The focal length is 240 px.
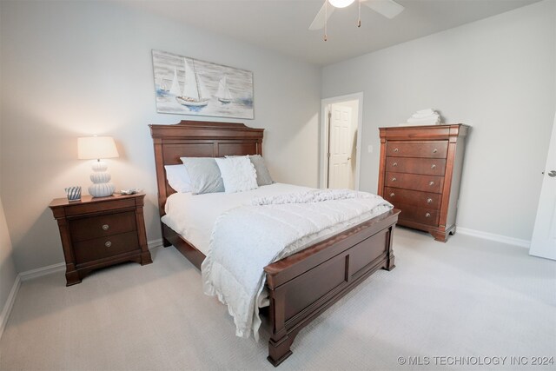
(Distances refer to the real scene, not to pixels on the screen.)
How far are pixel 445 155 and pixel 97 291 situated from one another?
12.3ft

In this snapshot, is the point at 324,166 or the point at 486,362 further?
the point at 324,166

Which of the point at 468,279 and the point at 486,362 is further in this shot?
the point at 468,279

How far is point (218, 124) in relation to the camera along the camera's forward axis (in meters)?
3.15

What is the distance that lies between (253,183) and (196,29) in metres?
1.99

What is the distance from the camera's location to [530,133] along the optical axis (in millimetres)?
2635

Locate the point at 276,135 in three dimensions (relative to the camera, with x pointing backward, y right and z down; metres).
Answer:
(-3.97, -0.02, -0.83)

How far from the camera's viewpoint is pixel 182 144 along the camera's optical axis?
9.53ft

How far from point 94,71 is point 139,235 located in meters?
1.67

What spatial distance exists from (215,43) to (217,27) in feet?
0.68

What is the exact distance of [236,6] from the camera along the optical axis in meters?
2.45

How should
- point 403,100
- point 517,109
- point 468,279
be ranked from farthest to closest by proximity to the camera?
point 403,100 → point 517,109 → point 468,279

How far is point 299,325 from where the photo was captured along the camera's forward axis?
1477 millimetres

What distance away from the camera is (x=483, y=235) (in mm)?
3049

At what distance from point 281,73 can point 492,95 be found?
2.75 meters

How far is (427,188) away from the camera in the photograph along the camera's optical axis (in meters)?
3.01

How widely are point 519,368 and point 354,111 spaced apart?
4822mm

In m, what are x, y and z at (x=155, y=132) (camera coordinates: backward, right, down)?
(-2.69, -1.36, -0.59)

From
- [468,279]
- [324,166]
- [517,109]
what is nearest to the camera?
[468,279]

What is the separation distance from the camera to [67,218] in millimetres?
2061

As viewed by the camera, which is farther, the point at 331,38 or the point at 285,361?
the point at 331,38

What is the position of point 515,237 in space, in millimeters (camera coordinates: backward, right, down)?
(-2834, 2784, 611)

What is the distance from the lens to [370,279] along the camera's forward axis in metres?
2.18
